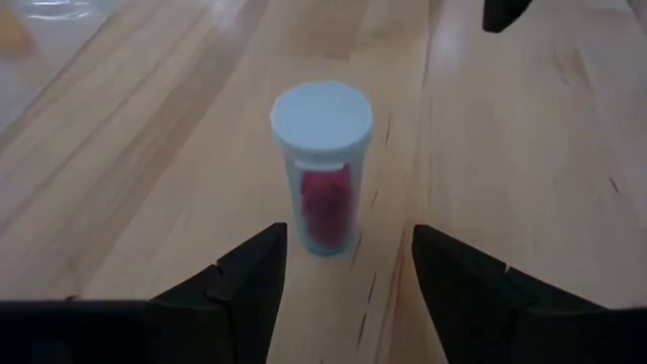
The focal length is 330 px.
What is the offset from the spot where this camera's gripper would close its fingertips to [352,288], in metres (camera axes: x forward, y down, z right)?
(0.011, 0.019, 0.000)

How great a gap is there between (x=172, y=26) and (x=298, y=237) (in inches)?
7.80

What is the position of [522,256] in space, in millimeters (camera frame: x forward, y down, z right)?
(127, 28, 77)

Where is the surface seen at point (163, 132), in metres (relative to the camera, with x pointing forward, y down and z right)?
(0.170, -0.027, -0.085)

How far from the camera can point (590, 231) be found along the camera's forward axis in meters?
0.133

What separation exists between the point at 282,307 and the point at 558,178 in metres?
0.135

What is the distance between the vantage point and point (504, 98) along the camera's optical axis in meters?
0.183

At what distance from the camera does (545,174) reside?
5.95 inches

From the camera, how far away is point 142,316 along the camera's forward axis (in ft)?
0.114

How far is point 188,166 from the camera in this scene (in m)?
0.156

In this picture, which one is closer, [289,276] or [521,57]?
[289,276]

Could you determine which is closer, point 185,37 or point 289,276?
point 289,276

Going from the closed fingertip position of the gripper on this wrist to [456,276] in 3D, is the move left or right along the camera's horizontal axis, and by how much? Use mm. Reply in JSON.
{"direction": "right", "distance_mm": 21}

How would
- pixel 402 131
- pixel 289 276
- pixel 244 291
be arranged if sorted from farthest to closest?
pixel 402 131 > pixel 289 276 > pixel 244 291

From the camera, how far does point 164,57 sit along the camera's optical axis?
212 millimetres

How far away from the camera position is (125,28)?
23.5 centimetres

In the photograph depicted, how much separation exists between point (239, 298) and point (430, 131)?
13.5 centimetres

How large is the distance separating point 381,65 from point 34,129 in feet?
0.647

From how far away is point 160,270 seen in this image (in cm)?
12.5

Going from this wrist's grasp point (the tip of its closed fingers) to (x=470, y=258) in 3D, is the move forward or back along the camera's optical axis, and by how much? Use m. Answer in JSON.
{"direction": "back", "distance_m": 0.031}

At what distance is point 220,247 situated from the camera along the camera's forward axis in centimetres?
13.1

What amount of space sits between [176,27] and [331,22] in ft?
0.366

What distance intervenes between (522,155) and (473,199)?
40mm

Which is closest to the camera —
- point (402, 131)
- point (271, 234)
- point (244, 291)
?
point (244, 291)

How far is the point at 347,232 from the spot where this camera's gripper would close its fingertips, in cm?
1.2

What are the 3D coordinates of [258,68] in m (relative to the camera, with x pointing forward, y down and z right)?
(0.203, -0.072, -0.042)

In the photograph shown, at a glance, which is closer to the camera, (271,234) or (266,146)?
(271,234)
